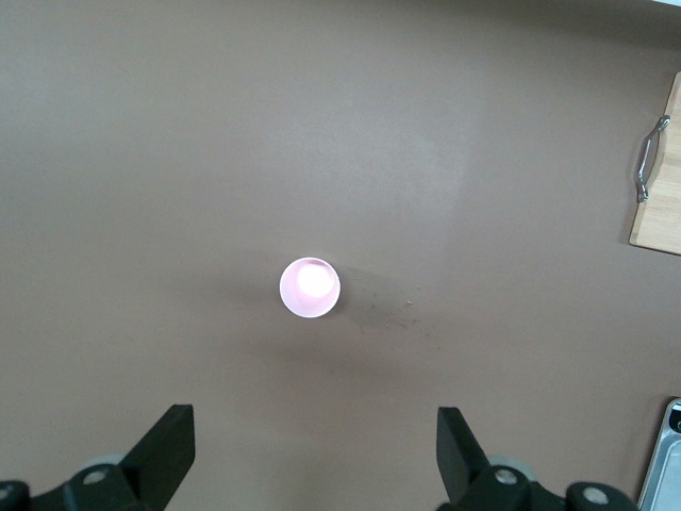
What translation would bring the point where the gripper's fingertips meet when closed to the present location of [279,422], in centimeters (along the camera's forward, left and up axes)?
(46.0, 8.8, -18.4)

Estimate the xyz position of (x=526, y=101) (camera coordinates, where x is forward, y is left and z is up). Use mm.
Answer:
(566, -252, 219)

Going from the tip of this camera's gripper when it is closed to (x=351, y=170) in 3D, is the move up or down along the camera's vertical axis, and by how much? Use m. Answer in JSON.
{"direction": "up", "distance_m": 0.188}

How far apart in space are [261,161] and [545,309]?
1.513ft

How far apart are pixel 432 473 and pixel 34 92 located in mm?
807

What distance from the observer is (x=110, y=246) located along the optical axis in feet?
1.977

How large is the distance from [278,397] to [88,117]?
490 mm

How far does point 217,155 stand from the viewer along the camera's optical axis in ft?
1.917

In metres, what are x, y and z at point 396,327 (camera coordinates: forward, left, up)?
(0.605, -0.077, -0.098)

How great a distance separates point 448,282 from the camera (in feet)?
1.955

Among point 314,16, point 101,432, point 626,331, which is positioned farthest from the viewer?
point 101,432

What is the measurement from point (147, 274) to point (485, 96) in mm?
546

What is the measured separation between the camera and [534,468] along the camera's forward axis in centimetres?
62.2

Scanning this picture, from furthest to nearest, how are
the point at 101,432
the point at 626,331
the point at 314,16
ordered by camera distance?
the point at 101,432
the point at 626,331
the point at 314,16

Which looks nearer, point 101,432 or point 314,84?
point 314,84

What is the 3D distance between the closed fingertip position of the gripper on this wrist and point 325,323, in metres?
0.444

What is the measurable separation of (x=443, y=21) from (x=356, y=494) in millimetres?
701

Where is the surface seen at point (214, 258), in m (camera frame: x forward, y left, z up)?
(0.601, 0.189, 0.003)

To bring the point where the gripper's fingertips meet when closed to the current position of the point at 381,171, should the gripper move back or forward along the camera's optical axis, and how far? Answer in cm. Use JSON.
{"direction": "forward", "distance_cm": 41.7}

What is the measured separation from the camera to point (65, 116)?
22.99 inches

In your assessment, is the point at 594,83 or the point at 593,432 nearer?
the point at 594,83

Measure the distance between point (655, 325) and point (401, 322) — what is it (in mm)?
370

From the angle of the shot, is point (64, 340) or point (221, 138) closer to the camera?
point (221, 138)

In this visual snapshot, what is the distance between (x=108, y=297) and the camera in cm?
61.1

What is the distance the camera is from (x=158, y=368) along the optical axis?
2.038 feet

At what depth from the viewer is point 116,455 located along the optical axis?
640mm

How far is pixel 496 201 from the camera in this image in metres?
0.582
